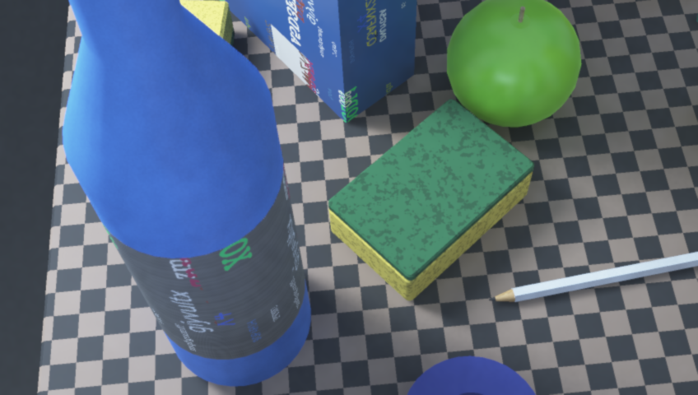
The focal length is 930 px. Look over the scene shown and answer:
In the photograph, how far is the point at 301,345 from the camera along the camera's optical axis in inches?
19.07

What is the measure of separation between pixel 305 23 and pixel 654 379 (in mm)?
262

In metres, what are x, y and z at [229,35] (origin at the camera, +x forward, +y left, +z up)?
(0.575, 0.074, 0.100)

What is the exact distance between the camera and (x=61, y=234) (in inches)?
20.70

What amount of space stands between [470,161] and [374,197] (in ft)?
0.183

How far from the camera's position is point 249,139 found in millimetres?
320

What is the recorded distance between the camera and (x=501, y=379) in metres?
0.455

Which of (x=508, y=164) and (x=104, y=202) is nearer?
(x=104, y=202)

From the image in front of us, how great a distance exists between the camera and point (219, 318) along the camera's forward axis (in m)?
0.400

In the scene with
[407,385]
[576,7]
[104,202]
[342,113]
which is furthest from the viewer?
[576,7]

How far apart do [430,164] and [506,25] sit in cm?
8.5

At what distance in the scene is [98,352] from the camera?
1.607 ft

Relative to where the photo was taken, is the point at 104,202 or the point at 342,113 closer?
the point at 104,202

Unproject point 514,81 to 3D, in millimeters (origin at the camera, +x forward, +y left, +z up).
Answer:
(497, -88, 62)

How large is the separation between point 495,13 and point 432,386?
20.3 centimetres

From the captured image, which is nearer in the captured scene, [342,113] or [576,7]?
[342,113]

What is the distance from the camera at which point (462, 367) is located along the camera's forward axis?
1.505 feet

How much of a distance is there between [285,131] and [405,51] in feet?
0.279

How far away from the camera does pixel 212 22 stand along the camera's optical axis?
560mm

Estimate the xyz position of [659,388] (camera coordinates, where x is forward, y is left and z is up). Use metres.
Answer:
(0.469, -0.156, -0.096)

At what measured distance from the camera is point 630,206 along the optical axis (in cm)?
52.1

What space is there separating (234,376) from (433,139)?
0.541ft

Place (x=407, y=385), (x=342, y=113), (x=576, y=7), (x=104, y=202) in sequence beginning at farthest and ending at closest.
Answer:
(x=576, y=7) → (x=342, y=113) → (x=407, y=385) → (x=104, y=202)
